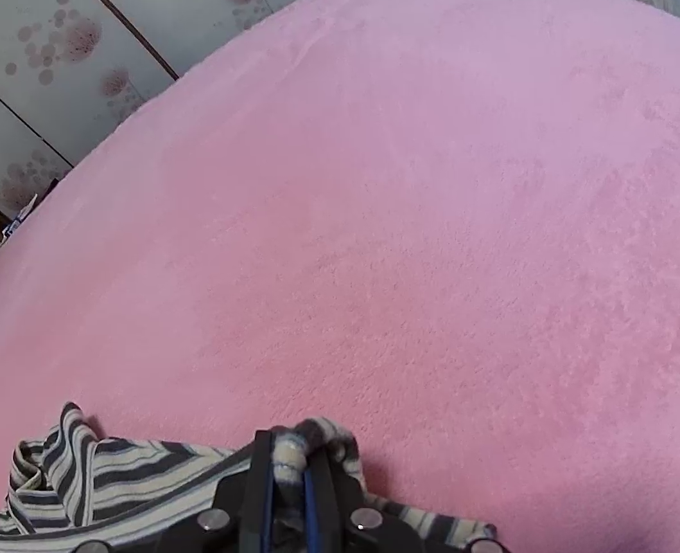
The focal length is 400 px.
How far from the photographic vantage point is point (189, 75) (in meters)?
0.880

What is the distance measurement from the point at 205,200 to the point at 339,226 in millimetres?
164

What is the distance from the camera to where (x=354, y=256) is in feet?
0.636

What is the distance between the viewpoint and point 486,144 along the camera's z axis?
200 mm

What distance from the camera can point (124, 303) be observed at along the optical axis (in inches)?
11.32

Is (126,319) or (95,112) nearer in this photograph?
(126,319)

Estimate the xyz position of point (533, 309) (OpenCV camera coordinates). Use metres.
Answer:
(0.073, 0.010, 0.135)

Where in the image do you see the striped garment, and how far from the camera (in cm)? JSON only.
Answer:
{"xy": [131, 488], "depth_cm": 15.3}

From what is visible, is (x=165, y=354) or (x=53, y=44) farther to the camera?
(x=53, y=44)

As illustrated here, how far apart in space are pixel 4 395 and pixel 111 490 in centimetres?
34.7

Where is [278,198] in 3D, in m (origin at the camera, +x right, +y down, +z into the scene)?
(-0.041, -0.054, 0.262)

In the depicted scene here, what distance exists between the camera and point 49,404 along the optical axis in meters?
0.263

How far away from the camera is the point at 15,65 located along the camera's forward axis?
113.1 cm

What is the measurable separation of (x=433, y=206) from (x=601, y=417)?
0.124 meters

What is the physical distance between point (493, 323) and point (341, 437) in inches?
2.79

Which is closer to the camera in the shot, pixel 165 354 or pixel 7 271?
pixel 165 354

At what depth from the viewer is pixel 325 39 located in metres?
0.478

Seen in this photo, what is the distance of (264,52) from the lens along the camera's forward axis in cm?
61.8
